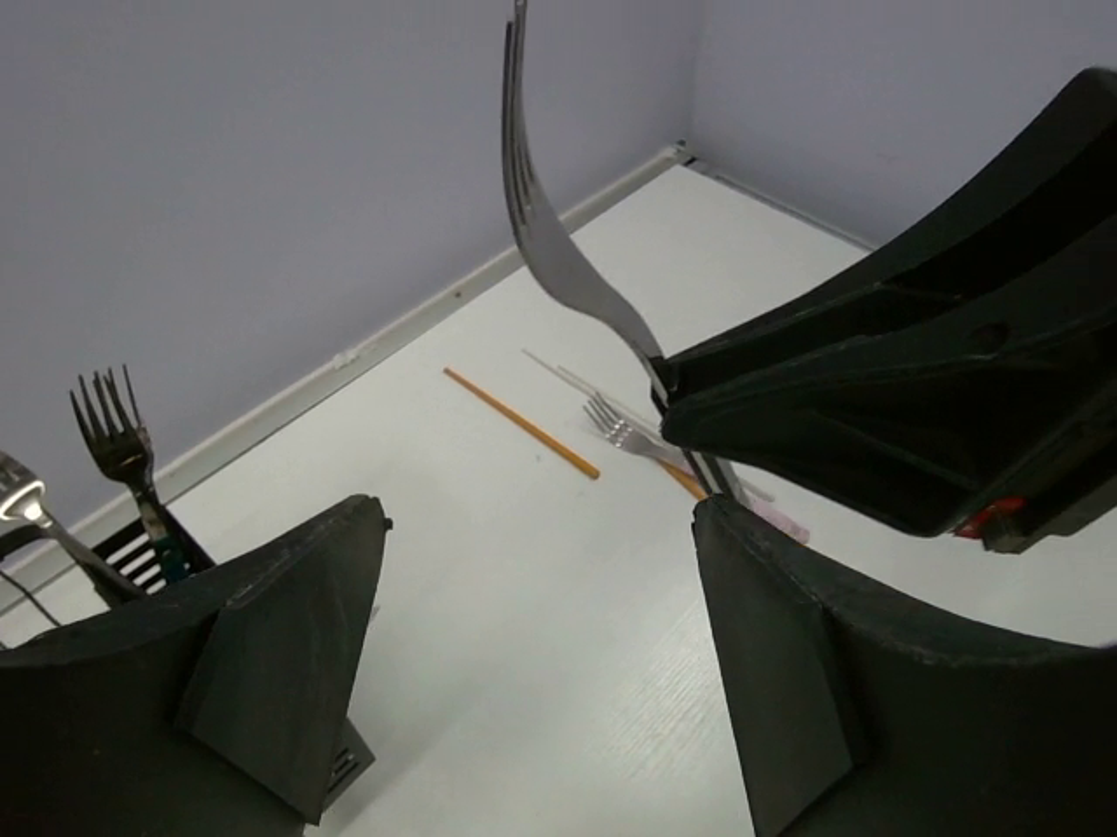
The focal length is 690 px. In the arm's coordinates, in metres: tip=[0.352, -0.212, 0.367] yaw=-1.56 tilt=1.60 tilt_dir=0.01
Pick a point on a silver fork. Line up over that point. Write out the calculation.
Silver fork: pixel (555, 262)
Spot straight below the gripper: (565, 829)
Gap right in the picture ≈ 0.005 m
Gap up in the picture ≈ 0.046 m
Picture right, in the arm's axes = (cos(yaw), sin(yaw)) = (cos(-1.56), sin(-1.56)) = (0.011, -1.000)
Picture up, in the arm's axes = (-sin(yaw), cos(yaw)) = (1.000, 0.011)
Move = gap right × picture right + gap up × picture up = 0.005 × (0.011, -1.000) + 0.046 × (1.000, 0.011) = (0.046, -0.004) m
New position = tip + move = (0.352, -0.212) + (0.046, -0.004) = (0.398, -0.216) m
Distance to move = √(0.046² + (-0.004)²) = 0.046 m
Lined up before moving (within 0.02 m)? 0.046 ≥ 0.02, so no
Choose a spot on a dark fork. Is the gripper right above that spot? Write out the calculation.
Dark fork: pixel (117, 440)
Spot straight below the gripper: (565, 829)
Gap right in the picture ≈ -0.229 m
Gap up in the picture ≈ 0.142 m
Picture right, in the arm's axes = (cos(yaw), sin(yaw)) = (cos(-1.56), sin(-1.56)) = (0.011, -1.000)
Picture up, in the arm's axes = (-sin(yaw), cos(yaw)) = (1.000, 0.011)
Move = gap right × picture right + gap up × picture up = -0.229 × (0.011, -1.000) + 0.142 × (1.000, 0.011) = (0.139, 0.231) m
New position = tip + move = (0.352, -0.212) + (0.139, 0.231) = (0.491, 0.019) m
Distance to move = √(0.139² + 0.231²) = 0.270 m
Lined up (within 0.02 m)? 0.270 ≥ 0.02, so no
